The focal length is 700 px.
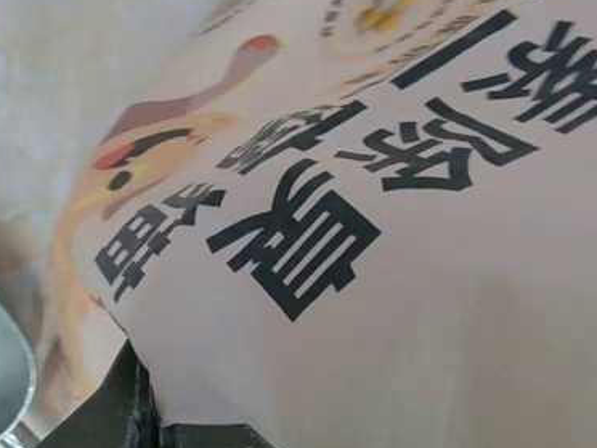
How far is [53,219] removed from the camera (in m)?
0.312

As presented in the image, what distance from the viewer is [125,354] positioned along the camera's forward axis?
0.403ft

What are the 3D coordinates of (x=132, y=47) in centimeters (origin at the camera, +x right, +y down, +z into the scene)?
(-7.5, -7.9, 30.6)

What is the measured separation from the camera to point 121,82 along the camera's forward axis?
1.011ft

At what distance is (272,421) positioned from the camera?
118 millimetres

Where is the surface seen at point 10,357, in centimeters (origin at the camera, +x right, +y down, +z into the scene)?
(-14.2, 6.6, 32.1)

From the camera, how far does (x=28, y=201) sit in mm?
307

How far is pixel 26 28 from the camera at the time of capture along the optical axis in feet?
0.952

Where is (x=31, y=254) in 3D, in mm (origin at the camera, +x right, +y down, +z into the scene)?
(-127, 14, 314)

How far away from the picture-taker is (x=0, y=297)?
0.315 m

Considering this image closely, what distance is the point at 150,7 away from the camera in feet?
0.998

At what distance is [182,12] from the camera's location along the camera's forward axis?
30.9cm
